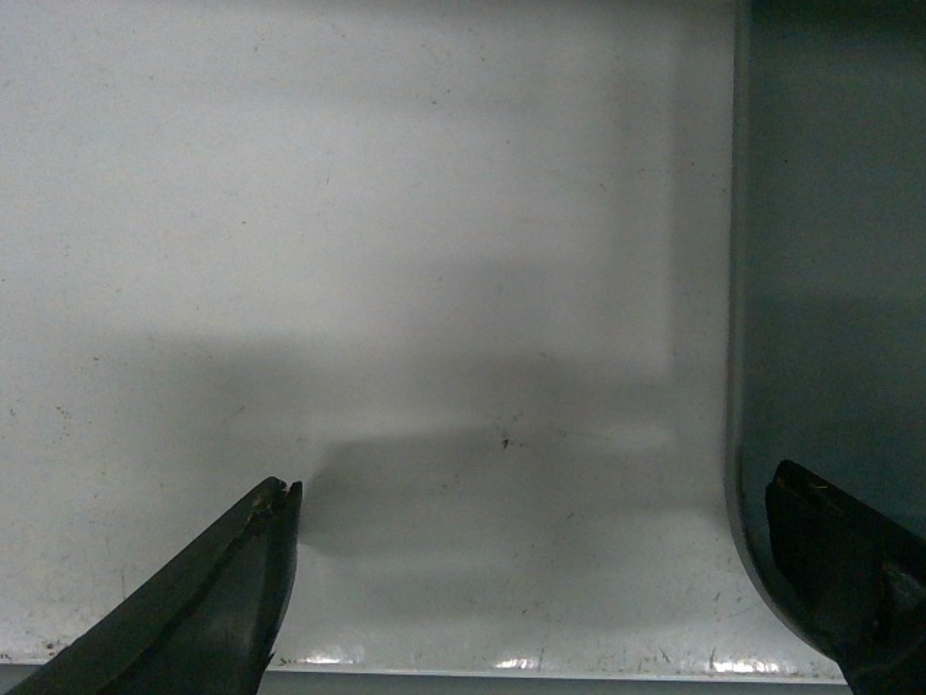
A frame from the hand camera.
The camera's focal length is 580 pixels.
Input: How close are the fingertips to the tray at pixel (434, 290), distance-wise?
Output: 4.1 cm
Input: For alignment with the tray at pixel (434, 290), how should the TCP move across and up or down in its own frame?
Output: left 1.7 cm, then up 2.5 cm
